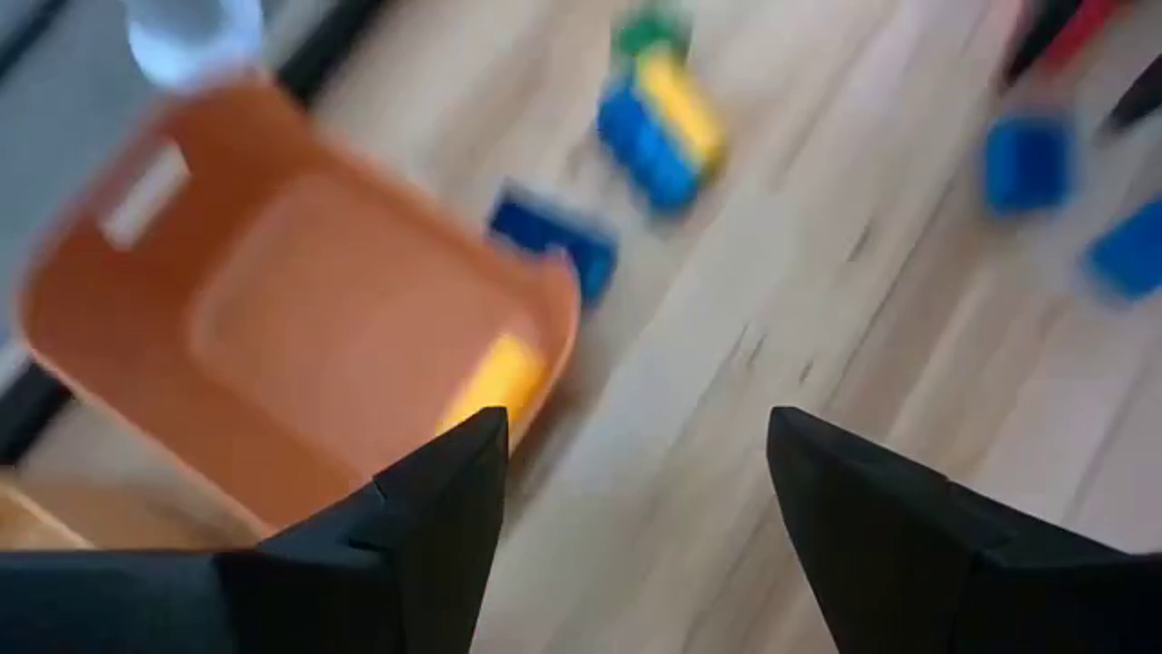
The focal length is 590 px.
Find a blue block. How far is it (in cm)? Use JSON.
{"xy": [1030, 138], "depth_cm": 29.8}
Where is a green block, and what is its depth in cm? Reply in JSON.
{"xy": [643, 37], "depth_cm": 31.4}
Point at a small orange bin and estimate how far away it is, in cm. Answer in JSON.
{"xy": [267, 306], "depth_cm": 30.7}
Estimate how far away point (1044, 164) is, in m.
0.295
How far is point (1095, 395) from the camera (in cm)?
29.4
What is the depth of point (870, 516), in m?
0.075
